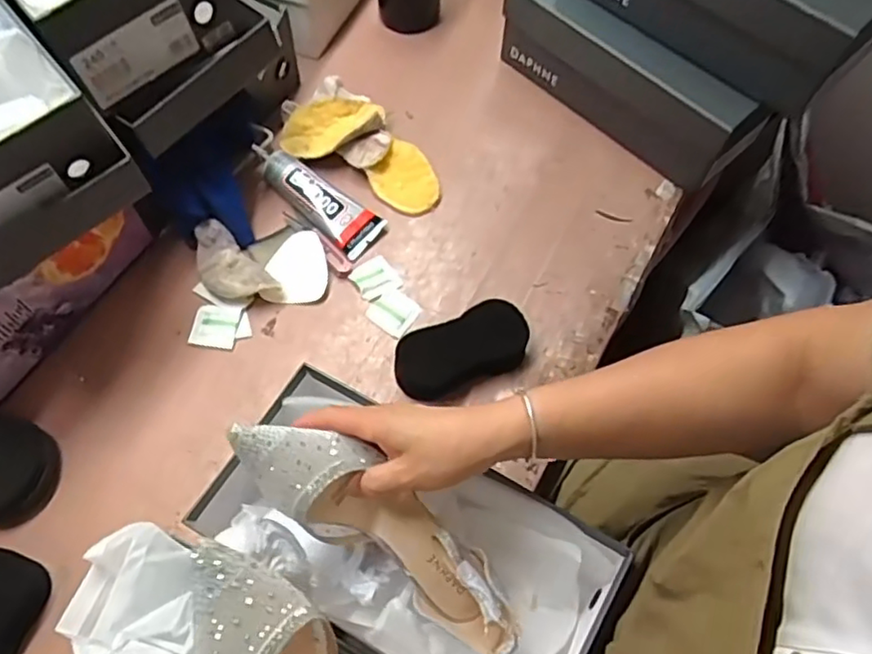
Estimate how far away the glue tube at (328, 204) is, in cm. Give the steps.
Endpoints: (254, 148), (374, 245)
True size ≈ 16.4 cm
Apparent size = √((374 - 254)² + (245 - 148)²) = 154 px
Focal length ≈ 640 px
Distance from the camera = focal length · true size / apparent size = 640 · 16.4 / 154 = 68.2 cm
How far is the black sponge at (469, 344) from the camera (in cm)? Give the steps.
Endpoints: (395, 382), (528, 326)
True size ≈ 13.9 cm
Apparent size = √((528 - 395)² + (382 - 326)²) = 144 px
Distance from the camera = focal length · true size / apparent size = 640 · 13.9 / 144 = 61.8 cm
